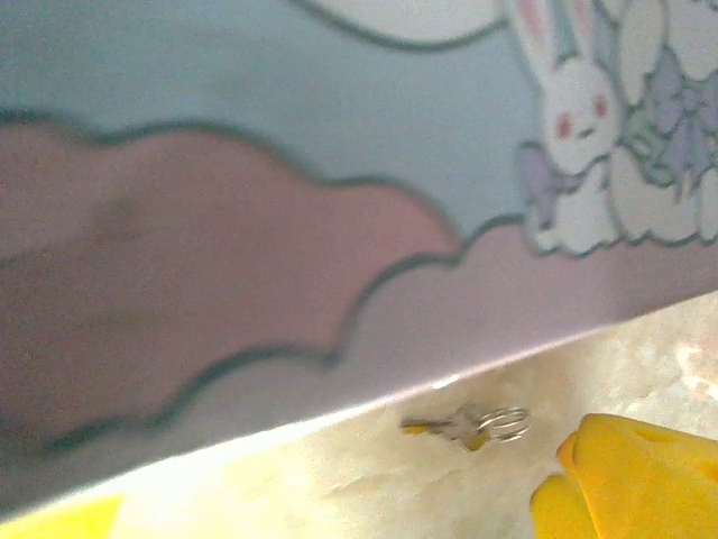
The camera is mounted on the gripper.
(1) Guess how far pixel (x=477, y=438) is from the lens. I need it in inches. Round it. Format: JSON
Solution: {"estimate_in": 7}
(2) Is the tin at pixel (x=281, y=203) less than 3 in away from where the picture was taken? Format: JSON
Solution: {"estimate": true}
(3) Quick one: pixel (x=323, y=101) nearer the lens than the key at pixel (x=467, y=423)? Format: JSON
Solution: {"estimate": true}
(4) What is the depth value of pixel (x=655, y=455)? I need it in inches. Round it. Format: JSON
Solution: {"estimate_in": 3}
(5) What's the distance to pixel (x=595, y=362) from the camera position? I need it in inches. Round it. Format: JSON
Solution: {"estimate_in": 8}
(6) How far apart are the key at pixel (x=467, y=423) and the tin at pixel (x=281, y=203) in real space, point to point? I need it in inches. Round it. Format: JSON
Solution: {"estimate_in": 6}
